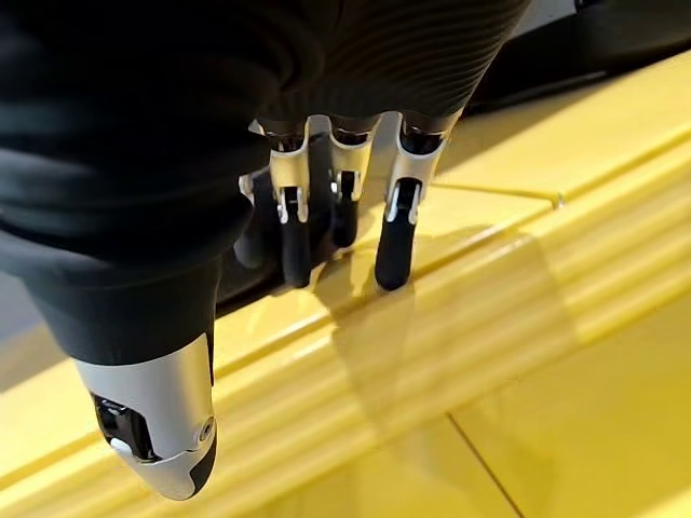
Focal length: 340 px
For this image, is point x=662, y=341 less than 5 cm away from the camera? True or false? false
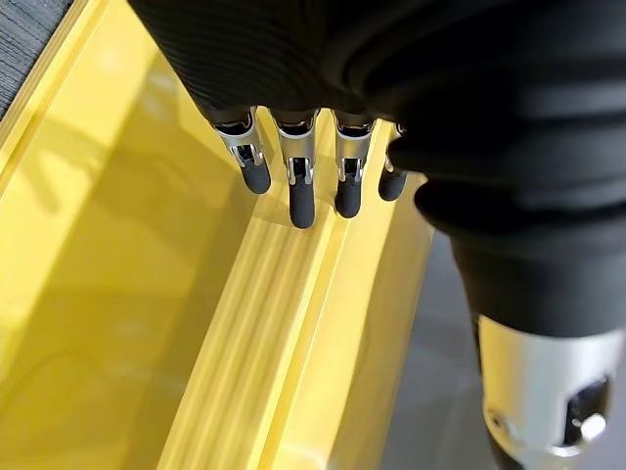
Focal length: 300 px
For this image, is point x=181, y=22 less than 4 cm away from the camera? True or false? false
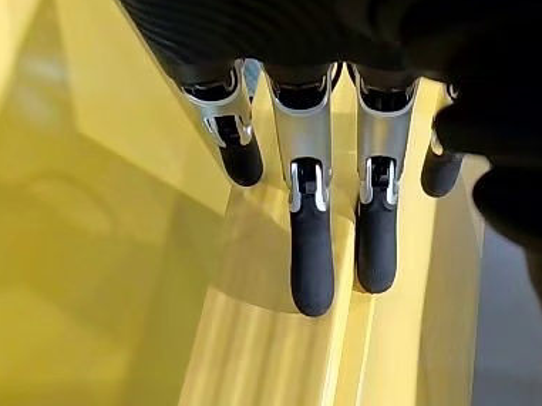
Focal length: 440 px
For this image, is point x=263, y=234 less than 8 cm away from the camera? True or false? false
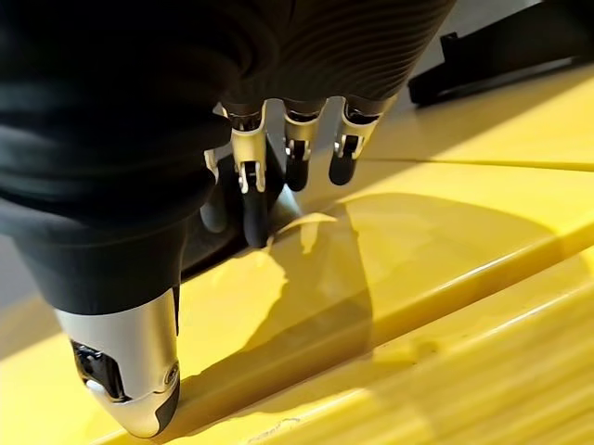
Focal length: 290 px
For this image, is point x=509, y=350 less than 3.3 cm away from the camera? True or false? false
